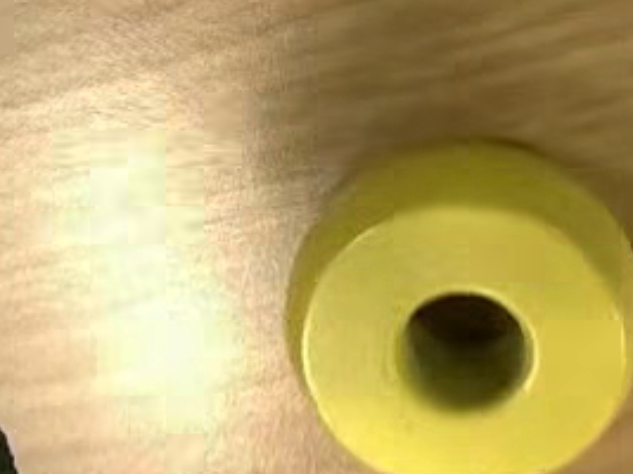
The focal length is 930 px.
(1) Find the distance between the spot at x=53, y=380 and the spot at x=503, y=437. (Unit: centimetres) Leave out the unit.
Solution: 7.3
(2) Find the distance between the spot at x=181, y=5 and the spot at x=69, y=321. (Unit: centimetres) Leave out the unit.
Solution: 5.3
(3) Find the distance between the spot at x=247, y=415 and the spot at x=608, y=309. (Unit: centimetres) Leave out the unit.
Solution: 6.4
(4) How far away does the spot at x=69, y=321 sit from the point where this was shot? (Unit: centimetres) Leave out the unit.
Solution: 14.9
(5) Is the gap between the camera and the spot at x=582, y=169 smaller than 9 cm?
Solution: No
